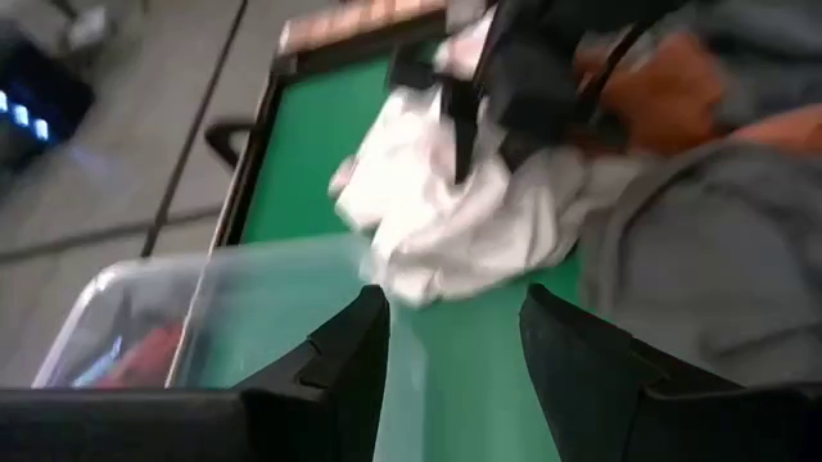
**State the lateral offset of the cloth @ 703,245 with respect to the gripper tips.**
It comes to 19.1 centimeters right.

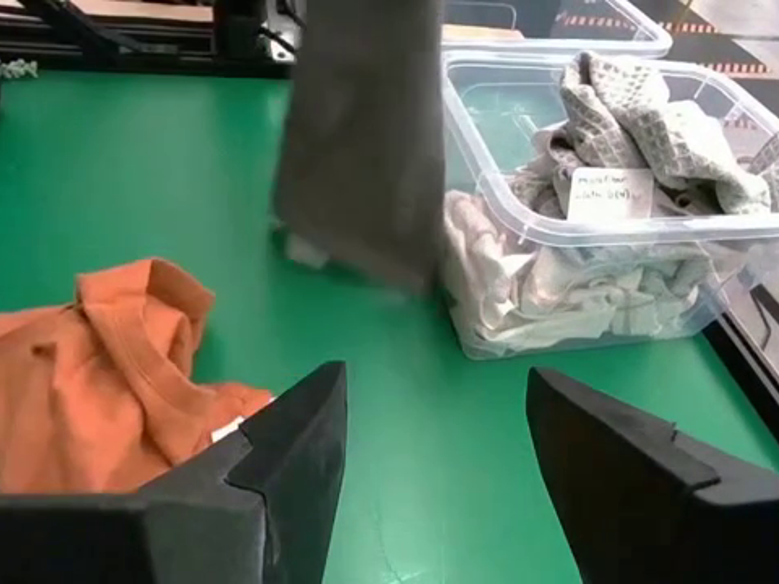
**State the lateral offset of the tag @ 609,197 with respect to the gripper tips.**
It comes to 9.8 centimeters right.

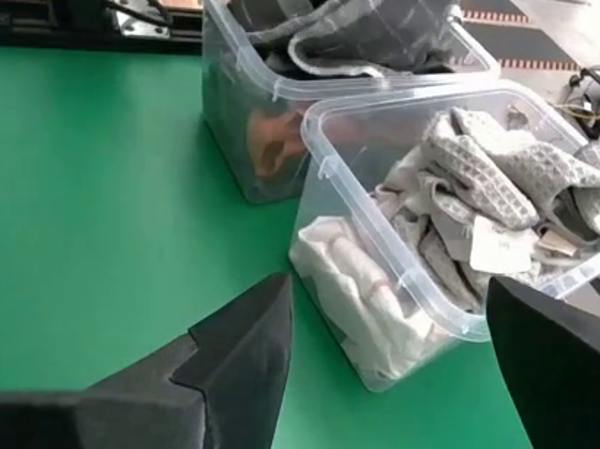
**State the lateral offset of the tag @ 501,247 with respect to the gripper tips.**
It comes to 6.7 centimeters right.

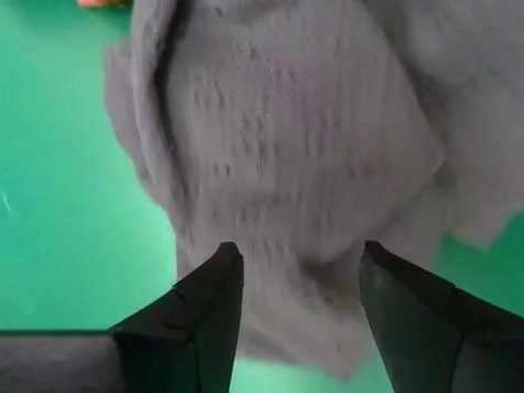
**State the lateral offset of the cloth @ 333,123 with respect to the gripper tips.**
It comes to 1.7 centimeters right.

